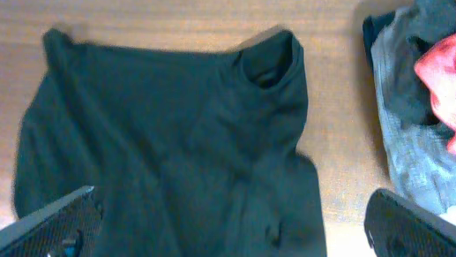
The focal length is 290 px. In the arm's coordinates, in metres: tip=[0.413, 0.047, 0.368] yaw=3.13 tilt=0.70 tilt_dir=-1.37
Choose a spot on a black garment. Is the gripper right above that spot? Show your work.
Black garment: pixel (168, 127)
Spot straight below the gripper: (276, 178)
Offset right in the picture ≈ -0.187 m
Offset up in the picture ≈ 0.085 m
Picture right, in the arm's axes = (cos(yaw), sin(yaw)) = (cos(3.13), sin(3.13)) = (-1.000, 0.012)
Picture up, in the arm's axes = (-sin(yaw), cos(yaw)) = (-0.012, -1.000)
Move = offset right · picture right + offset up · picture up = -0.187 · (-1.000, 0.012) + 0.085 · (-0.012, -1.000) = (0.186, -0.087) m
Goal = tip + move = (0.413, 0.047) + (0.186, -0.087) = (0.599, -0.040) m
Length of the move = √(0.186² + (-0.087)²) = 0.205 m
Lined up (within 0.02 m)? 0.205 ≥ 0.02, so no
